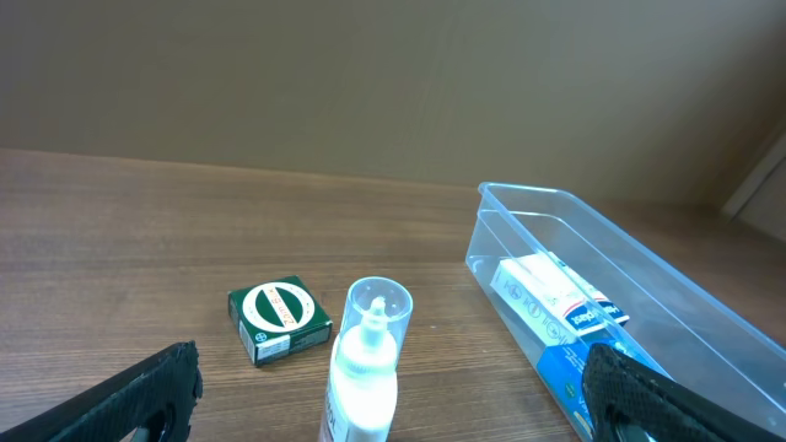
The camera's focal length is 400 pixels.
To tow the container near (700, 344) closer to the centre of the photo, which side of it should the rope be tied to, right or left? left
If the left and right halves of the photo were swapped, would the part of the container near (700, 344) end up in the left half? yes
